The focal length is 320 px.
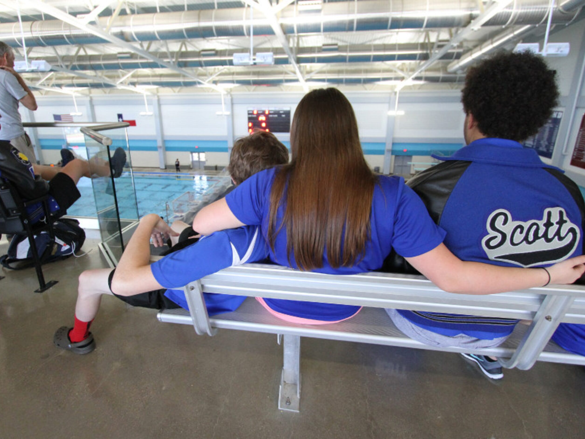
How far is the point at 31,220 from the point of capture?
218 cm

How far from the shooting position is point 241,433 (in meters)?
1.22

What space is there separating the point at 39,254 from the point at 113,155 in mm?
982

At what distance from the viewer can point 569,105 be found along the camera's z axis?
6.12 metres

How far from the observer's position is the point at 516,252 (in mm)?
982

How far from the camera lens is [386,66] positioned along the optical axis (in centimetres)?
1138

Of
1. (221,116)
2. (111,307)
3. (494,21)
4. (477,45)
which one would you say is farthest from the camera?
(221,116)

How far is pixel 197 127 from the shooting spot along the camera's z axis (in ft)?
52.1

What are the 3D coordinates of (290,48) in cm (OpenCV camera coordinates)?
(-9, -483, 894)

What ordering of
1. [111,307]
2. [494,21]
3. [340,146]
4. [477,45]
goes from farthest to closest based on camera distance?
[477,45]
[494,21]
[111,307]
[340,146]

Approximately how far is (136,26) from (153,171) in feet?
35.6

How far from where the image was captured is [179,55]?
31.7ft

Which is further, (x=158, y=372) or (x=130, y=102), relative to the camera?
(x=130, y=102)

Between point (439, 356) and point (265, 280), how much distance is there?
1.19 metres

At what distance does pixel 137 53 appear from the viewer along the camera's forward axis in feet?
27.4

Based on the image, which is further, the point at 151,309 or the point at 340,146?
the point at 151,309

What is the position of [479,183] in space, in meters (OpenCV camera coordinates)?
(0.54, -0.11, 0.96)

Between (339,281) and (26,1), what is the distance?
6.65 m

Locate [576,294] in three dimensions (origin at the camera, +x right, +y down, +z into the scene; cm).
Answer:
(77, 20, 93)

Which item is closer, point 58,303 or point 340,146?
point 340,146

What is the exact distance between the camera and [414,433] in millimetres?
1270

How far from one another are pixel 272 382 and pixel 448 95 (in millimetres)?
15236

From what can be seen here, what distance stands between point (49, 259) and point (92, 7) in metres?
5.74
